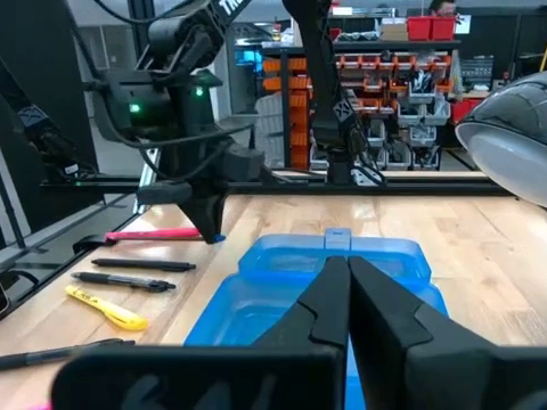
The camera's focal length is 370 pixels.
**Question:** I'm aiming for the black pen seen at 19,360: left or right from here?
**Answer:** Left.

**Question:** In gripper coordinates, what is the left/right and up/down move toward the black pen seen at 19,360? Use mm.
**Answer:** Left by 270 millimeters / down by 189 millimeters.

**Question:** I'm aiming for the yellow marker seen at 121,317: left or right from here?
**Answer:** Left.

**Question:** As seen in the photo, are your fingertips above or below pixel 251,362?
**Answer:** Above.

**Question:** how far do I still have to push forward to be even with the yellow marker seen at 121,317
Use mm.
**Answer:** 221 millimeters.

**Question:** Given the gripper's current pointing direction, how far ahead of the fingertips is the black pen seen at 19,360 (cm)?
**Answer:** 16.3 centimeters.

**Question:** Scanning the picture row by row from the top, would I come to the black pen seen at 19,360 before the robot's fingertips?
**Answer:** No.

